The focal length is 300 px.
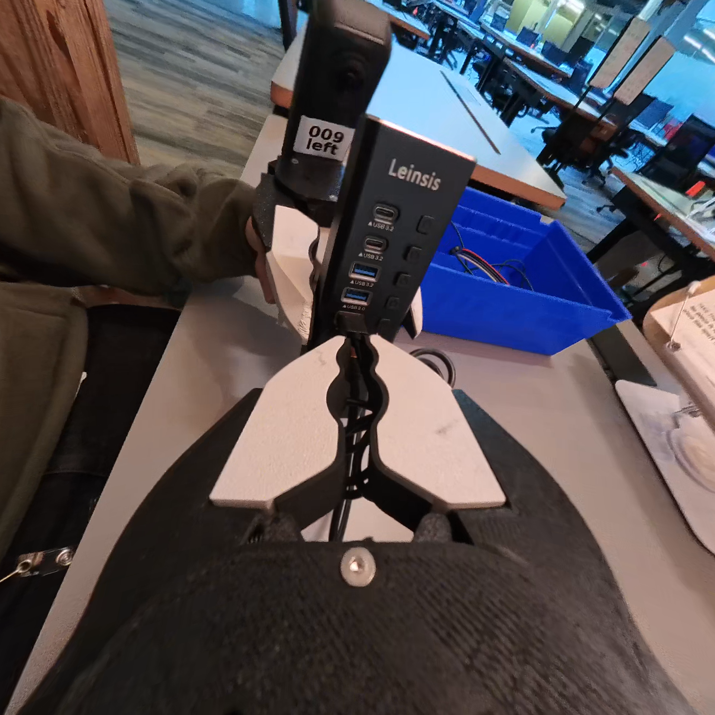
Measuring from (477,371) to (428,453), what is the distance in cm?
32.7

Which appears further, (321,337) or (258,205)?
(258,205)

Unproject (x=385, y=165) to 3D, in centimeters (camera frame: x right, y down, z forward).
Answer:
(1.0, -7.0, 11.0)

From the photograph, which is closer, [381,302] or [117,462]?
[381,302]

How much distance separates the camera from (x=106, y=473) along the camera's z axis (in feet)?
0.725

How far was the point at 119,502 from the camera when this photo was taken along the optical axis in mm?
193

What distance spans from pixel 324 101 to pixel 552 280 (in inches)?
16.97

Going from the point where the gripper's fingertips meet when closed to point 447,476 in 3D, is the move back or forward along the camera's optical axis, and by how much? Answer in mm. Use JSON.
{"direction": "back", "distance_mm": 76}

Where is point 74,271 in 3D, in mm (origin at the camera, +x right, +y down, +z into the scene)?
(-231, -70, 245)

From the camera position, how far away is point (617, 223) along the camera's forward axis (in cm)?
373.0

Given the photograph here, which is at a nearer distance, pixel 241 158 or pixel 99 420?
pixel 99 420

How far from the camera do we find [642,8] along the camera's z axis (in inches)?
174.13

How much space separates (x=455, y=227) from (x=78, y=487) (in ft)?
1.705

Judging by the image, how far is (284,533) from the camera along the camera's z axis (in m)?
0.057

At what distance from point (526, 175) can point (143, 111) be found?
2.210 metres

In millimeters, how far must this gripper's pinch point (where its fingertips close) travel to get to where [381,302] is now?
22

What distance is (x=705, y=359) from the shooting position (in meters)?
0.325

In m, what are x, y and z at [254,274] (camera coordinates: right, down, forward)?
(-0.095, -0.076, 0.276)

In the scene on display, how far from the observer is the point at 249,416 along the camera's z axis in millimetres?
84

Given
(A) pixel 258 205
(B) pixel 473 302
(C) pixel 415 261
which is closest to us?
(C) pixel 415 261

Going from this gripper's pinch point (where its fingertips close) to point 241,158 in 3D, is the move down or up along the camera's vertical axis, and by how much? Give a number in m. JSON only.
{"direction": "up", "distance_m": 1.220}

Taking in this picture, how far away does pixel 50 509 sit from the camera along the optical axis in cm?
19.6

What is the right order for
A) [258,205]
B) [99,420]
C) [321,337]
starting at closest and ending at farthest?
1. [321,337]
2. [258,205]
3. [99,420]

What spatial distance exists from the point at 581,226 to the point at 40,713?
4276 mm

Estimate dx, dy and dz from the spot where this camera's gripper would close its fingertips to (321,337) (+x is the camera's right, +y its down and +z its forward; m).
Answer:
(-0.019, -0.003, 0.014)

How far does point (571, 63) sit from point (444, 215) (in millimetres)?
6745

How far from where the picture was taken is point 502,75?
11.513 ft
